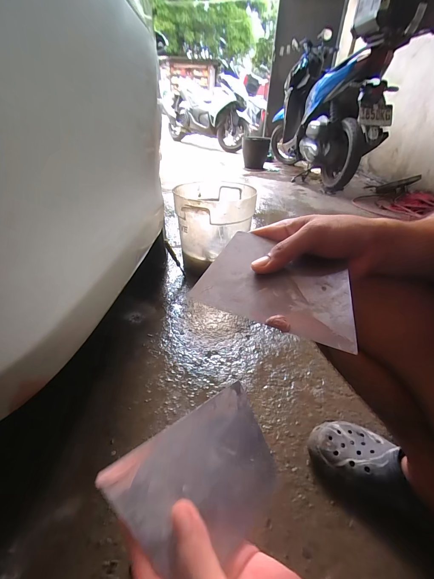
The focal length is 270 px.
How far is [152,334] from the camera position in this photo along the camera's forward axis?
2.522 feet

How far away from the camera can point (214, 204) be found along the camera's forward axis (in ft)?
2.808

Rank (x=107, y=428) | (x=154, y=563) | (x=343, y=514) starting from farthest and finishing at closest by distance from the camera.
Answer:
1. (x=107, y=428)
2. (x=343, y=514)
3. (x=154, y=563)

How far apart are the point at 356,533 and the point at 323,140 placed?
202.3 cm

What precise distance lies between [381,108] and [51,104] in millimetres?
1809

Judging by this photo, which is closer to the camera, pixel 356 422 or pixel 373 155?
pixel 356 422

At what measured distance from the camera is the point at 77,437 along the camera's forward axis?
514mm

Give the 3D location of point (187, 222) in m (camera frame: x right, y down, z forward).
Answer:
(-0.104, -0.231, 0.923)

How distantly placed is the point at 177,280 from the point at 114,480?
2.757ft

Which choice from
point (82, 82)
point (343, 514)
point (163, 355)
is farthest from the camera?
point (163, 355)

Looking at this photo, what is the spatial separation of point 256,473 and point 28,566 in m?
0.401

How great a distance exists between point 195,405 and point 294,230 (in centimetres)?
46.6

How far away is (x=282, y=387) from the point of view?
2.085ft

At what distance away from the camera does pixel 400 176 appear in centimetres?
210.4

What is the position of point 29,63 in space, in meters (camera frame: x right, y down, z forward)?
(-0.241, -0.291, 0.342)

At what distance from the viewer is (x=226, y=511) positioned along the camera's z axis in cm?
20.8

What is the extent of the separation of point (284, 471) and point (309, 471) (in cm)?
4.6

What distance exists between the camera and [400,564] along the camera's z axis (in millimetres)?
385

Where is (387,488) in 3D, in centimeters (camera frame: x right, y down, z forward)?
(27.7, 32.3, 43.2)

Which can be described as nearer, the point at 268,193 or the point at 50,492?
the point at 50,492

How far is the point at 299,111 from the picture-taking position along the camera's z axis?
7.105 ft

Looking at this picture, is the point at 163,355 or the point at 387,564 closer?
the point at 387,564

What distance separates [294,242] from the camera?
240 millimetres
